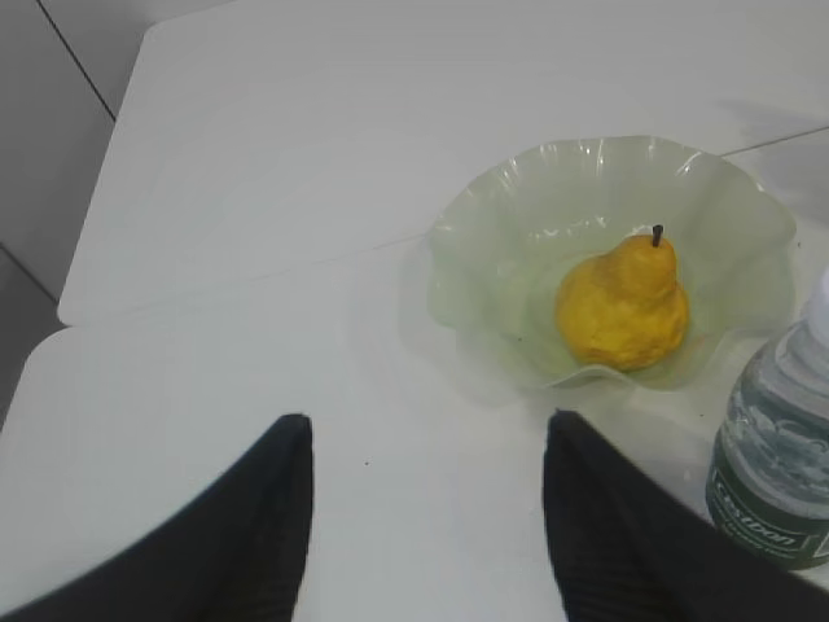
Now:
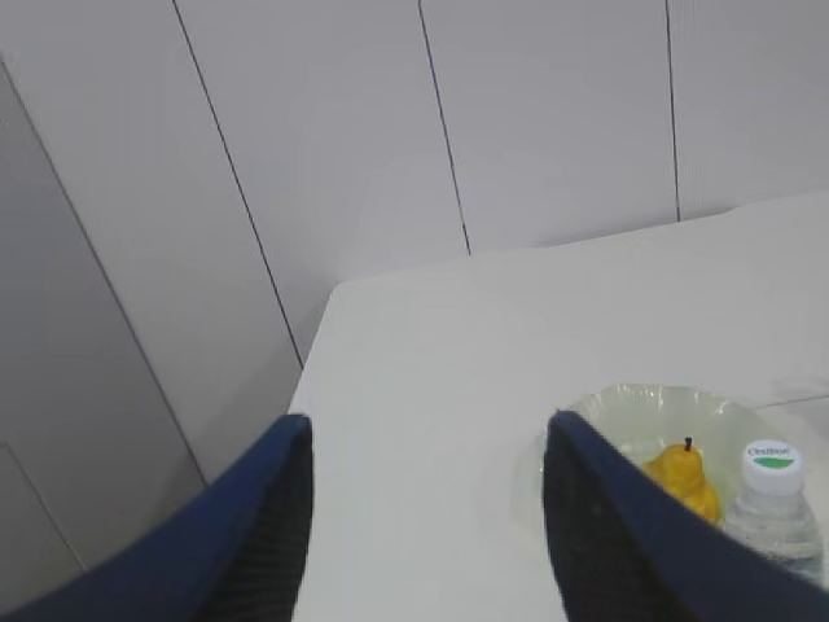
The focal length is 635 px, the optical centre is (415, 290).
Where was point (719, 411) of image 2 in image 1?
[685, 168]
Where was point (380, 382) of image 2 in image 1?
[213, 165]
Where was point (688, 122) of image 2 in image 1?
out of view
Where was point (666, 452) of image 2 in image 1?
[622, 249]
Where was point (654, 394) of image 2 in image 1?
[592, 151]
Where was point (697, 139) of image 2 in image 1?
out of view
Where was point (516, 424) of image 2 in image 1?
[402, 210]
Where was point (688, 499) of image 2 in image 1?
[653, 314]
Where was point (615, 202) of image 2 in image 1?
out of view
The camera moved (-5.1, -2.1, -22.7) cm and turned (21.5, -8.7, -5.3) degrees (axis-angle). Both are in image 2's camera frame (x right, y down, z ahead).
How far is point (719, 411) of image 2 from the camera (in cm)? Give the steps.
Match in image 1: (685, 168)
Lens distortion: small
Corrected for the turn = (685, 168) rotated by (-21.5, 8.7, 5.3) degrees = (810, 442)
Disparity in x = 810 - 719 = 91 px
Pixels from centre = 810 - 415 = 395 px
Depth = (focal length × move right - pixels from centre × move ahead) / disparity = (635 × (-5.1) - 395 × (-22.7)) / 91 = (-3238.5 - (-8966.5)) / 91 = 5728 / 91 = 62.9 cm
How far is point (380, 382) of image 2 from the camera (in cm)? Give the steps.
Match in image 1: (213, 165)
Lens distortion: small
Corrected for the turn = (213, 165) rotated by (-21.5, 8.7, 5.3) degrees = (318, 393)
Disparity in x = 318 - 380 = -62 px
Pixels from centre = 318 - 415 = -97 px
Depth = (focal length × move right - pixels from centre × move ahead) / disparity = (635 × (-5.1) - (-97) × (-22.7)) / (-62) = (-3238.5 - 2201.9) / (-62) = -5440.4 / (-62) = 87.7 cm
